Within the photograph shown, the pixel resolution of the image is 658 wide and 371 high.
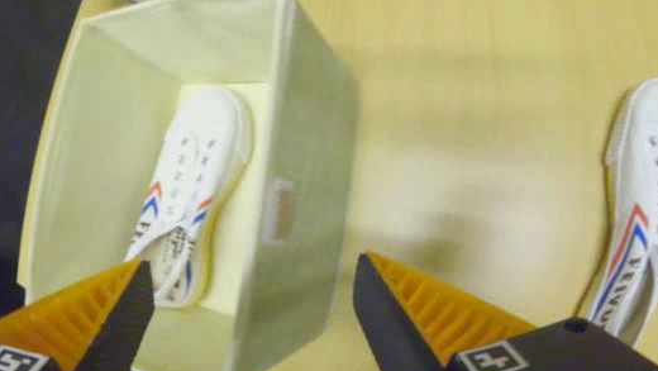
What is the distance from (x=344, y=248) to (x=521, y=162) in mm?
166

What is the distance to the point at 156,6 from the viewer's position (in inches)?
9.42

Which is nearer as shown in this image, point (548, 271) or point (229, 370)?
point (229, 370)

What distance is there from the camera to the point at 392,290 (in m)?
0.130

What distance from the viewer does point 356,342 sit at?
33.3 cm

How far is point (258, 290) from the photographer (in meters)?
0.211

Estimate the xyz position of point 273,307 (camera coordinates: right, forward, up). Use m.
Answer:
(-0.029, 0.233, -0.084)

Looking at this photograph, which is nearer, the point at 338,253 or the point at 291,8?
the point at 291,8

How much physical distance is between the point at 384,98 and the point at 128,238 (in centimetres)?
27.9

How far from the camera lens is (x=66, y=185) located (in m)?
0.274

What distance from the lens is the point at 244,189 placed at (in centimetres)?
37.1

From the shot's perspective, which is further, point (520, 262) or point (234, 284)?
point (234, 284)

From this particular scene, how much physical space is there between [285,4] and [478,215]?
0.764ft

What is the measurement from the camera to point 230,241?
37.0 centimetres

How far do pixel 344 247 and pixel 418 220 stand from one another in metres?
0.066

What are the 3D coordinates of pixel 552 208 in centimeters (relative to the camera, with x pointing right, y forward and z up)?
(18.3, 29.7, -3.2)

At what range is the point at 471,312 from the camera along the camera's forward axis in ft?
0.374

